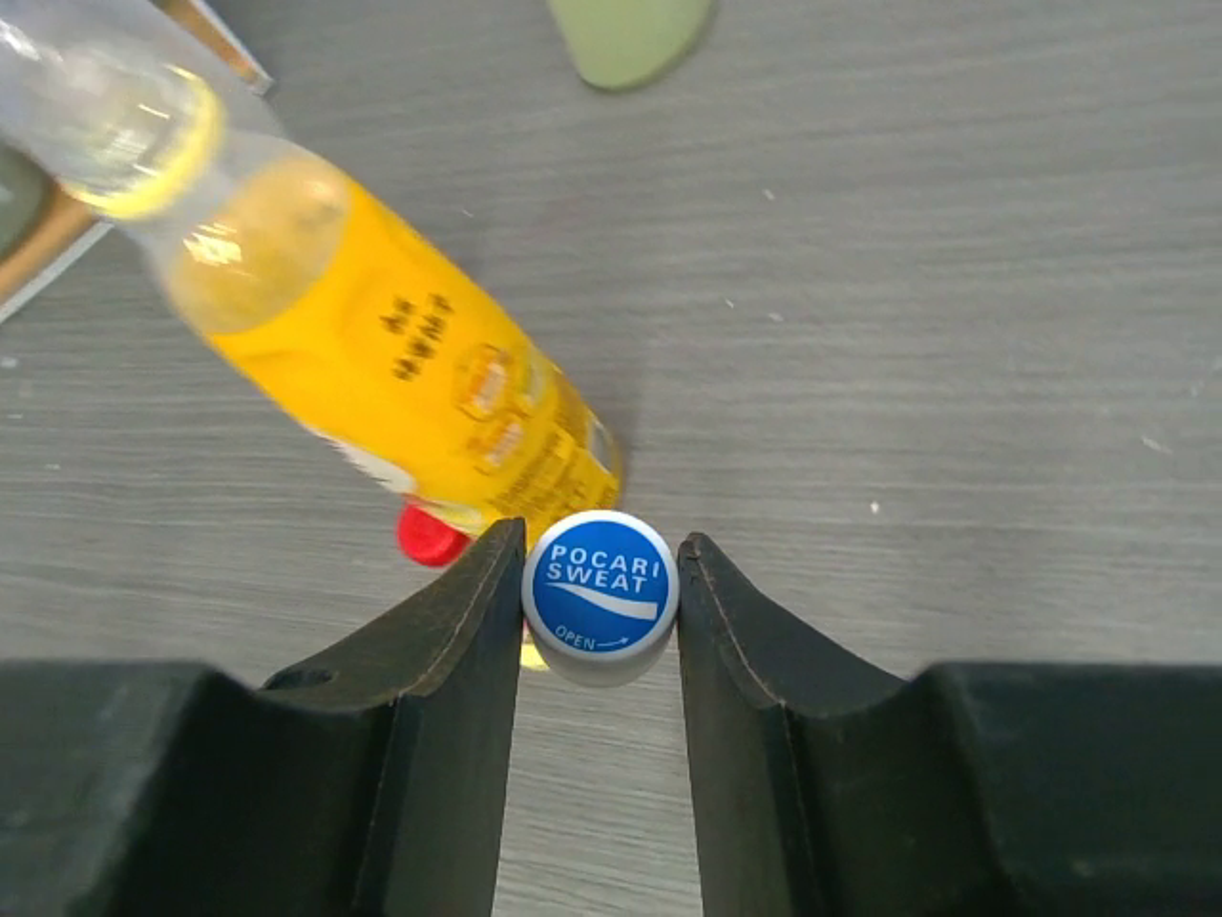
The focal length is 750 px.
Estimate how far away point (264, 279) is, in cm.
15.2
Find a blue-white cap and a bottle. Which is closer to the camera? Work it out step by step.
Blue-white cap: at (600, 581), depth ≈ 13.3 cm
Bottle: at (302, 281), depth ≈ 15.5 cm
Depths: 13.3 < 15.5
Answer: blue-white cap
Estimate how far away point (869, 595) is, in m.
0.27
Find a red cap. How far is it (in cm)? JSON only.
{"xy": [430, 543], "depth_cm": 31.2}
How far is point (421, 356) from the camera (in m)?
0.18
